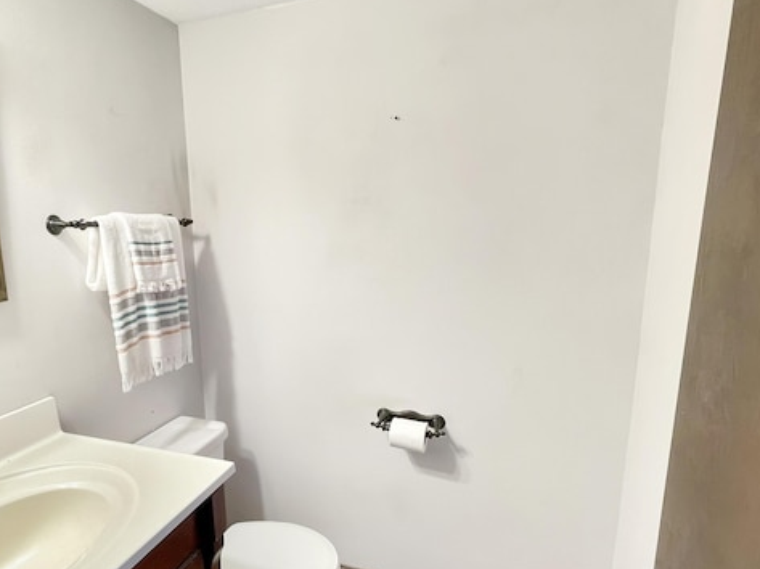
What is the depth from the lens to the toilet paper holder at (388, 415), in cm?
168.0
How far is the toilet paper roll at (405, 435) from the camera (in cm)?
161.9
